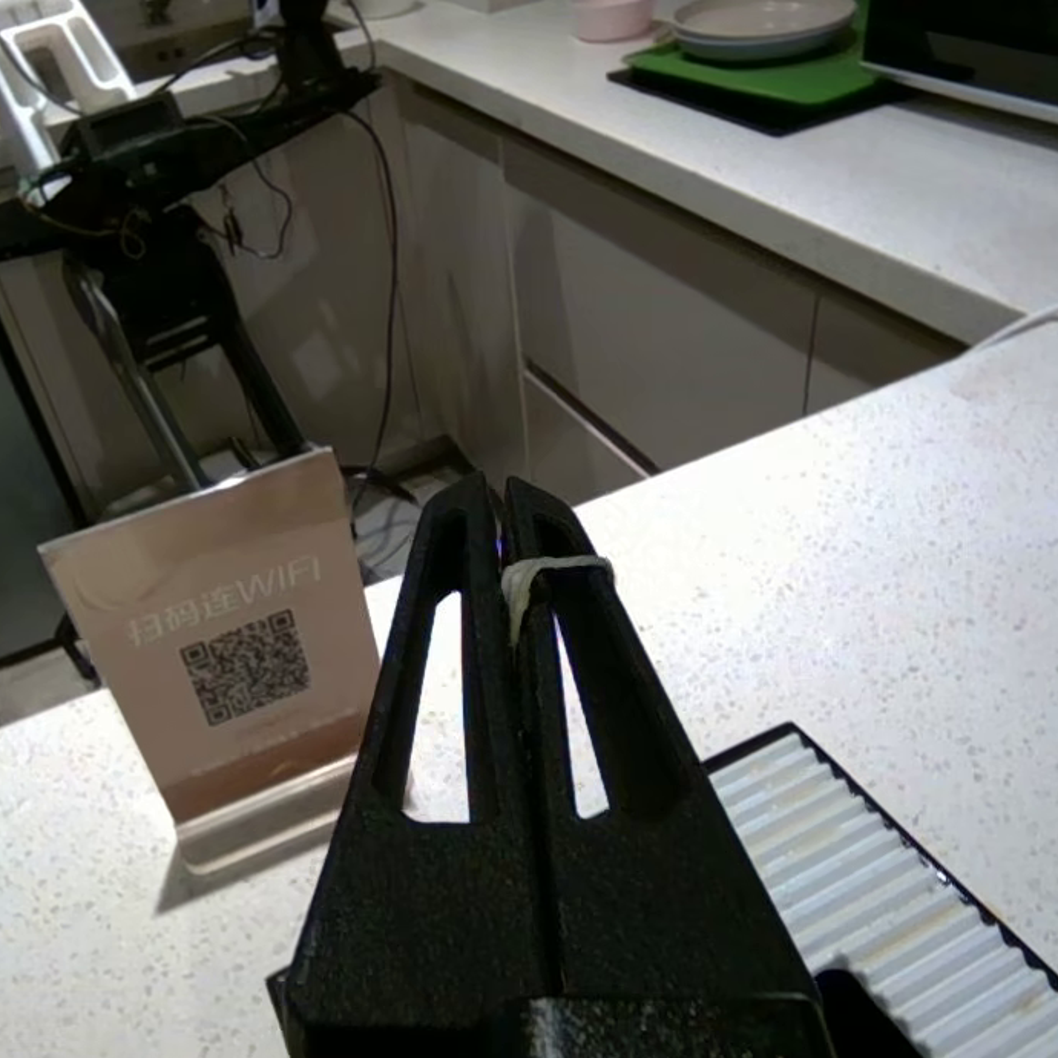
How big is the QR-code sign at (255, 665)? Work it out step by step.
True span ≈ 4.4 cm
Endpoints: (193, 689), (301, 648)
Span in the image = √((301 - 193)² + (689 - 648)²) = 116 px
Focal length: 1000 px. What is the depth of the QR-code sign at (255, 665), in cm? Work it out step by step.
Distance from the camera = focal length × true span / span in the image = 1000 × 4.4 / 116 = 37.9 cm
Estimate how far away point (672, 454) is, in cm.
117.9
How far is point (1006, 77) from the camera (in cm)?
83.1
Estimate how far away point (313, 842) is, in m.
0.417
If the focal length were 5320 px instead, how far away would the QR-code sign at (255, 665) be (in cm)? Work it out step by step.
Distance from the camera = focal length × true span / span in the image = 5320 × 4.4 / 116 = 201.8 cm
